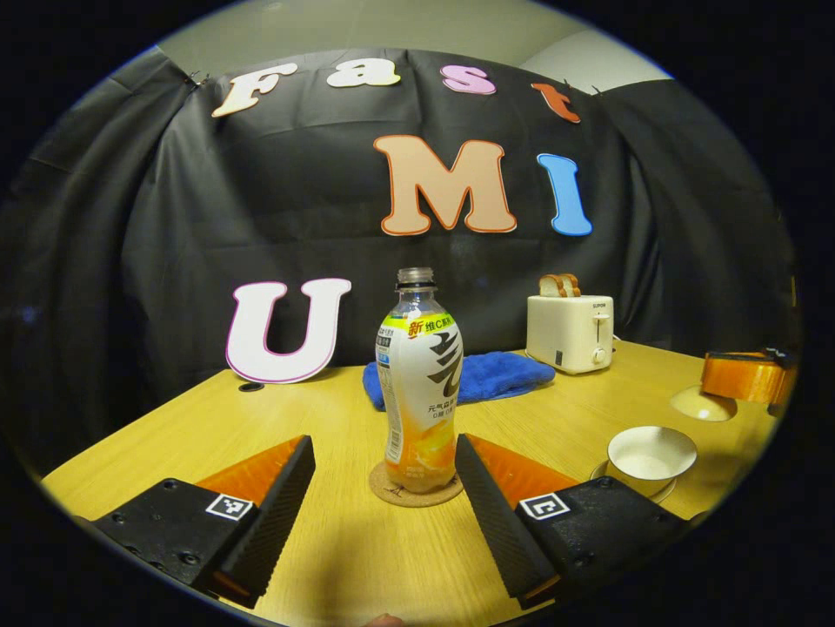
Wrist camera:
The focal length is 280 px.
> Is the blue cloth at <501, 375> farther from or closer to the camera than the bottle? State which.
farther
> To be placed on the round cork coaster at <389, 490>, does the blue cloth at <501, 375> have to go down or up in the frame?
down
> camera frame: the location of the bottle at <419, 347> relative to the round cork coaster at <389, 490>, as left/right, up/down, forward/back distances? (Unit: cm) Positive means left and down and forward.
-1.7, -14.9, -4.0
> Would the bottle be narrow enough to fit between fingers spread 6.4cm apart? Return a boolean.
true
